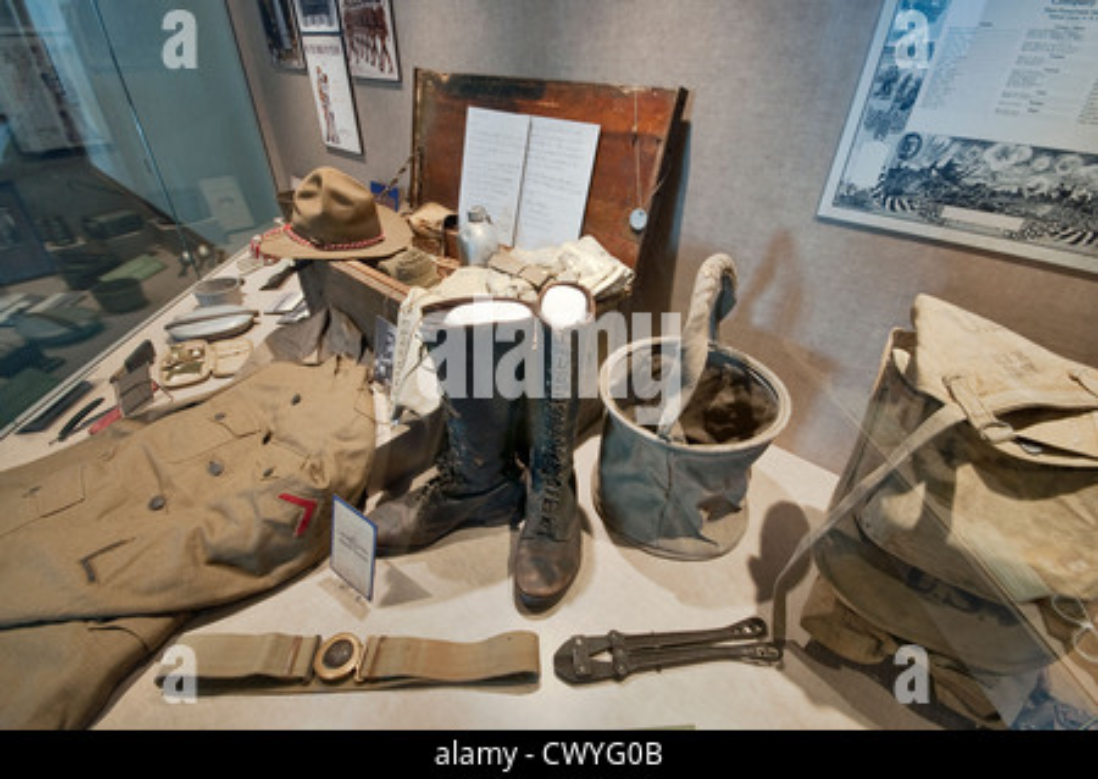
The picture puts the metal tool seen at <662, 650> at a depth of 0.689 m.
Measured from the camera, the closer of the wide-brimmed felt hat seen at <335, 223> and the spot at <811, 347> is the spot at <811, 347>.
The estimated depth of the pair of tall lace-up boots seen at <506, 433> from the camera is 0.804 m.
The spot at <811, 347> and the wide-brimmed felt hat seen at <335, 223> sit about 0.878 m from each other.
